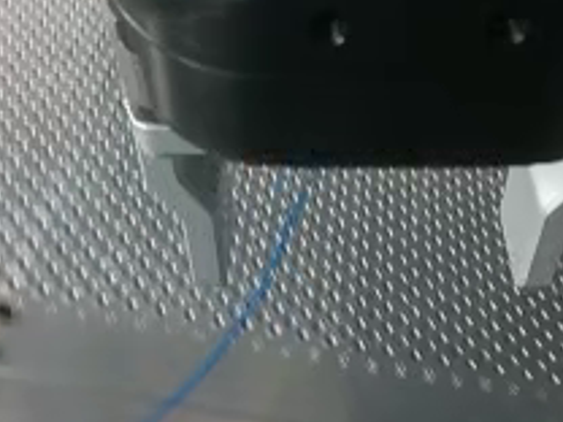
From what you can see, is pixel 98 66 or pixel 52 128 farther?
pixel 98 66

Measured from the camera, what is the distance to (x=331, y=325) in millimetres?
577

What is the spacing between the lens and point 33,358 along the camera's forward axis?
52.2 cm

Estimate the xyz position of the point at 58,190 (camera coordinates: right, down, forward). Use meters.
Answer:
(-0.171, -0.015, 0.638)

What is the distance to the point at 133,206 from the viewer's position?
636mm

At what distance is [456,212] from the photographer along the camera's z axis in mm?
689

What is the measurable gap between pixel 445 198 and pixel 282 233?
15.4 centimetres

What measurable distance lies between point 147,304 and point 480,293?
0.820 feet

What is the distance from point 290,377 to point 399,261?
147 mm

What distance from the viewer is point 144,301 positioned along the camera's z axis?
568mm

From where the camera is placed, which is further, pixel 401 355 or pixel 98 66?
pixel 98 66

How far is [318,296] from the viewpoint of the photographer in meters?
0.60

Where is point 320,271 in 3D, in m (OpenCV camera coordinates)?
(0.030, 0.046, 0.615)

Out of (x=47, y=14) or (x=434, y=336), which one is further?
(x=47, y=14)

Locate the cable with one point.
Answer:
[258, 293]

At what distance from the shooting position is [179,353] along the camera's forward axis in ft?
1.78

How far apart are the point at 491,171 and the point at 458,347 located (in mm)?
217

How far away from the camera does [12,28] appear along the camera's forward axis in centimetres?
78.8
